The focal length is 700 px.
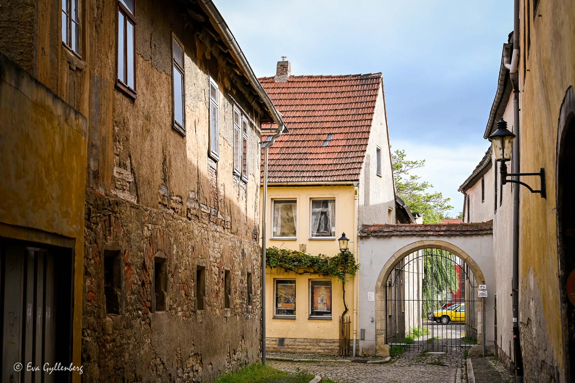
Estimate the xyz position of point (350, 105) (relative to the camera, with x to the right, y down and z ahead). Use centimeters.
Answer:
(231, -313, 2581)

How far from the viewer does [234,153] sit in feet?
48.9

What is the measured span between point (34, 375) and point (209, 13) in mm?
6799

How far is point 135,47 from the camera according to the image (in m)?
8.85

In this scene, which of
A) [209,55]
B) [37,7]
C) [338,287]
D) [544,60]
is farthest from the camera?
[338,287]

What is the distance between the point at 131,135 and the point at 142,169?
1.85ft

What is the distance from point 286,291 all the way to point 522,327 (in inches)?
464

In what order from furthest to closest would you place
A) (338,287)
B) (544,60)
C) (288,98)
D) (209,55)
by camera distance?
(288,98) > (338,287) > (209,55) > (544,60)

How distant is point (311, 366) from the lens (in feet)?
63.4

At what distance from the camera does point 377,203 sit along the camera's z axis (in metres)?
26.7

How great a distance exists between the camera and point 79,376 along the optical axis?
673 cm

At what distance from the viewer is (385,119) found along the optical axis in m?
28.5

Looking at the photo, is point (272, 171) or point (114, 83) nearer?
point (114, 83)

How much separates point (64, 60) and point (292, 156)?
17986 millimetres

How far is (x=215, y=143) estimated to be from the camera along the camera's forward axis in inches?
517

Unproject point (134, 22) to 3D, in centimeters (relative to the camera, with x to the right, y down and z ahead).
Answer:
(-192, -211, 881)

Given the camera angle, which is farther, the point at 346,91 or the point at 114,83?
the point at 346,91

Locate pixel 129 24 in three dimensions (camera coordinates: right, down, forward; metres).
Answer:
(-1.94, -2.05, 8.67)

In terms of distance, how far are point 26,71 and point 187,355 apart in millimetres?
6481

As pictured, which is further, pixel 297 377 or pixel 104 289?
pixel 297 377

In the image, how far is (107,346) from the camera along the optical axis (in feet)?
24.9

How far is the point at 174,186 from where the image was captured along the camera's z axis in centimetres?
1043

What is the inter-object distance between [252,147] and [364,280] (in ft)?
26.0
